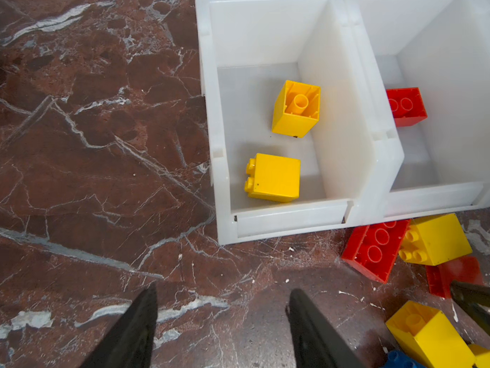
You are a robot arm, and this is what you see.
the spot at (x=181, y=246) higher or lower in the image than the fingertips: Higher
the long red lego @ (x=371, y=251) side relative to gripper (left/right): Right
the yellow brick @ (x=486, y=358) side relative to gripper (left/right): Right
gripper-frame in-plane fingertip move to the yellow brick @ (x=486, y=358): Right by 21.6 centimeters, down by 13.0 centimeters
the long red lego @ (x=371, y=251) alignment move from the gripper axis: Right by 13.0 centimeters, down by 6.7 centimeters
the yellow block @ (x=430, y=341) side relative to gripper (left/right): Right
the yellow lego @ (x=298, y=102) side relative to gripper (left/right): Right
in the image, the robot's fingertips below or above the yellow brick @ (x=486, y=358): Above
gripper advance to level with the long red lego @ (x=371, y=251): 9.2 centimeters
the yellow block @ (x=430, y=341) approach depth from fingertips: 4.2 centimeters
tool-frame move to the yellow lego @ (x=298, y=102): Right by 6.9 centimeters, up by 3.9 centimeters, forward by 15.6 centimeters
